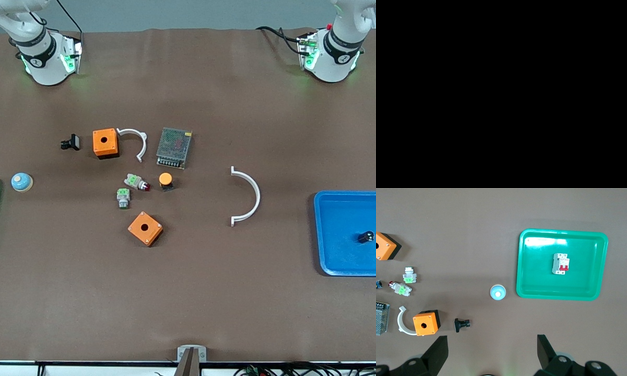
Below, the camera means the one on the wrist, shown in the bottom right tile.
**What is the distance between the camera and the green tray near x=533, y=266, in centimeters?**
60.8 centimeters

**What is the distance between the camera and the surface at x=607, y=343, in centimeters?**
67.1 centimeters

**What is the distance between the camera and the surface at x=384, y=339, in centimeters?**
66.1 centimeters

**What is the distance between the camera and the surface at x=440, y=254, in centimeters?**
59.7 centimeters

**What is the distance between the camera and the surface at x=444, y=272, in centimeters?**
61.0 centimeters

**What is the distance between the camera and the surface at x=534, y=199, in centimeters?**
56.2 centimeters

